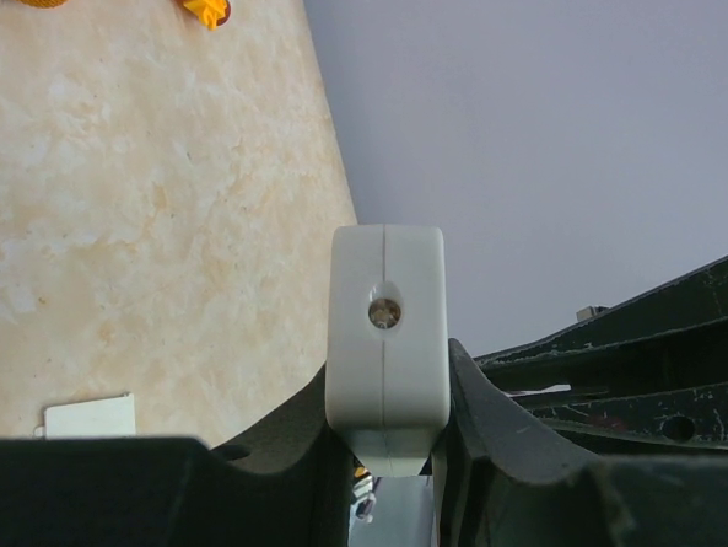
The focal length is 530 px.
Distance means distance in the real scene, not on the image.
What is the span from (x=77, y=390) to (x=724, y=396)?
311 millimetres

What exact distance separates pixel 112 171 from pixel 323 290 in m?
0.331

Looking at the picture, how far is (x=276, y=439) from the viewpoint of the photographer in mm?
80

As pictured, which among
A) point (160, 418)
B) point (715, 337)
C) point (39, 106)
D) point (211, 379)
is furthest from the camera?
point (211, 379)

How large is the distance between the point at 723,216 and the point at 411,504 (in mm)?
638

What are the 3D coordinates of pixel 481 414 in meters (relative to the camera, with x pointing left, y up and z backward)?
(-0.021, -0.025, -0.091)

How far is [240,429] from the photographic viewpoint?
44.5 centimetres

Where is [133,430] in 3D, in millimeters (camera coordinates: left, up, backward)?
(143, -98, -337)

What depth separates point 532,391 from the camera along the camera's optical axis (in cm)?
18.3

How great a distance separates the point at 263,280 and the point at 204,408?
149 millimetres

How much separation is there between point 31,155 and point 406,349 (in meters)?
0.297

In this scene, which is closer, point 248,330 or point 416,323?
point 416,323

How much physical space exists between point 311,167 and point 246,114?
0.484ft

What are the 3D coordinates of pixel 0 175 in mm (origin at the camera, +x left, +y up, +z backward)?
(186, 50, -284)

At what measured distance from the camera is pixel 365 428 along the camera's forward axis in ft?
0.281

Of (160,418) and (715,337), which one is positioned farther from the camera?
(160,418)

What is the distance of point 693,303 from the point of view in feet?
0.535

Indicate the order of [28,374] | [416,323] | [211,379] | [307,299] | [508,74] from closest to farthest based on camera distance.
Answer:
[416,323], [28,374], [211,379], [307,299], [508,74]

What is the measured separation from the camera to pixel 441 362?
0.086m

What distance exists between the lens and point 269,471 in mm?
40

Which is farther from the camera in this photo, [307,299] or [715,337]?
[307,299]

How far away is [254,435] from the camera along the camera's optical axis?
8.3 centimetres

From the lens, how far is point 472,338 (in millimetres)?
887
